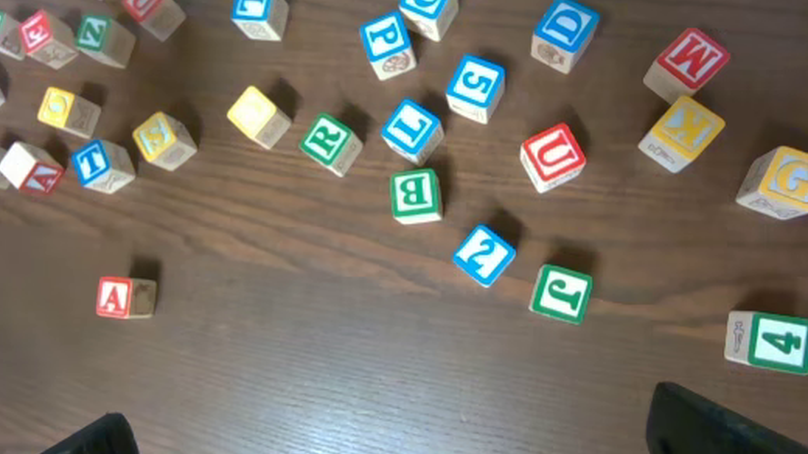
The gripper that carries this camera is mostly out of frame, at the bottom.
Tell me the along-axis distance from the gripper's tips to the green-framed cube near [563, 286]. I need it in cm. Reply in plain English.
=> For the fingertips to be even with the green-framed cube near [563, 286], the arm must advance 19.9 cm.
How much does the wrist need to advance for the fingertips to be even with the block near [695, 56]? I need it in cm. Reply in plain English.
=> Along where the gripper points, the separation between its tips and the block near [695, 56] is 25.1 cm.
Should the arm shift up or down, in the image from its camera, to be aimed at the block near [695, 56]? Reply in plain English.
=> In the camera picture, the vertical way to aim at the block near [695, 56] is up.
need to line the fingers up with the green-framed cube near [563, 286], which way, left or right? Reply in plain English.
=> Horizontally, the green-framed cube near [563, 286] is offset from the gripper to the right.
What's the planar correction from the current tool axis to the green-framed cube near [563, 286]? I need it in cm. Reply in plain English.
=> The in-plane displacement from the gripper axis to the green-framed cube near [563, 286] amounts to 11.3 cm to the right and 7.3 cm down.
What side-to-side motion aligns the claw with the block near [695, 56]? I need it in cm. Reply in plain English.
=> The left/right gap between the gripper fingers and the block near [695, 56] measures 19.0 cm to the right.
